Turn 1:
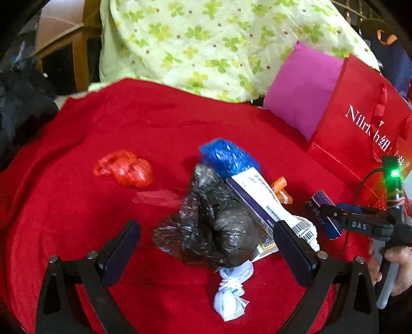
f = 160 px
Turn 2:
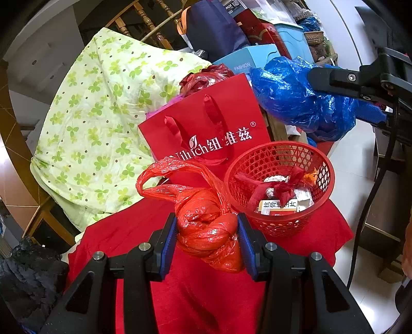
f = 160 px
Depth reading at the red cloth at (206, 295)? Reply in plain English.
I'd say 27.9 cm.
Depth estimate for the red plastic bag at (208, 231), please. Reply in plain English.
Looks like 10.0 cm.
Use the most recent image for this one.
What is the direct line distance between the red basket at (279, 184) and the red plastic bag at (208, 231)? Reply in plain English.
They're about 25.7 cm apart.
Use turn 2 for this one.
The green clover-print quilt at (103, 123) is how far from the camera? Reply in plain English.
The green clover-print quilt at (103, 123) sits about 91.2 cm away.
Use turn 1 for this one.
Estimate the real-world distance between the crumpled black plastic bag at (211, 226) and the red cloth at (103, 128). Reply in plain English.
Close to 40.3 cm.
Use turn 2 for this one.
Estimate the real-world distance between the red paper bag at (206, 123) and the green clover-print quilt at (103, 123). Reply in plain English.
It's about 92.6 cm.
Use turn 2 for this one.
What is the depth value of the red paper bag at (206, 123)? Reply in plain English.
Depth: 40.3 cm.
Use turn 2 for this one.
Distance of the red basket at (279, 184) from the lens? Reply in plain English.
About 30.5 cm.
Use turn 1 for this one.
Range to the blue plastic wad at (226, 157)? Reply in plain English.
Approximately 19.9 cm.
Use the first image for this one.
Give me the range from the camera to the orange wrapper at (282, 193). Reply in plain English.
About 22.9 cm from the camera.
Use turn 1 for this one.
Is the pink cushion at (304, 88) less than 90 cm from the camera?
Yes
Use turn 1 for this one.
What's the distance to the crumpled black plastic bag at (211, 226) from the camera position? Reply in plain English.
Close to 13.0 cm.
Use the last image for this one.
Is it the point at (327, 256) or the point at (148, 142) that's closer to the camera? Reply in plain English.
It looks like the point at (327, 256) is nearer.
